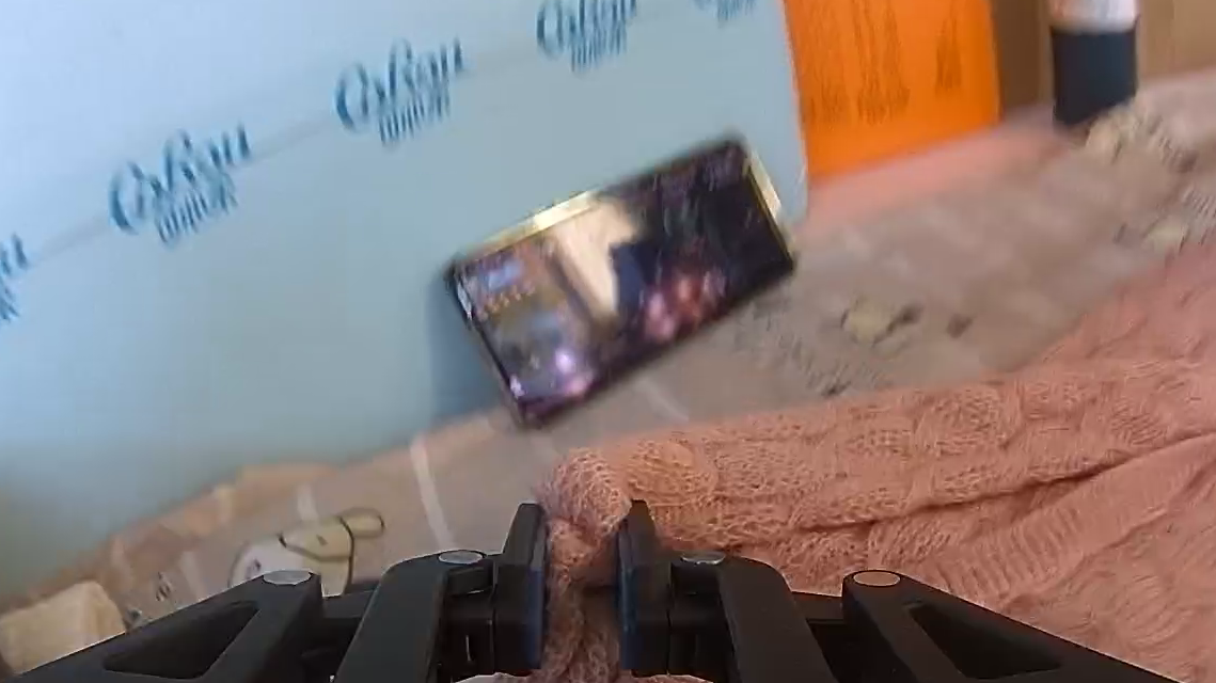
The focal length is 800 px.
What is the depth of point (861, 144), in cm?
48.4
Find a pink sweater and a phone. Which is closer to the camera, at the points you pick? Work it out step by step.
Pink sweater: at (1205, 491), depth ~ 17.5 cm
Phone: at (613, 274), depth ~ 33.4 cm
Comparison: 17.5 < 33.4
Closer: pink sweater
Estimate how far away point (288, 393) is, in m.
0.284
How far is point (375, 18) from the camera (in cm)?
26.6
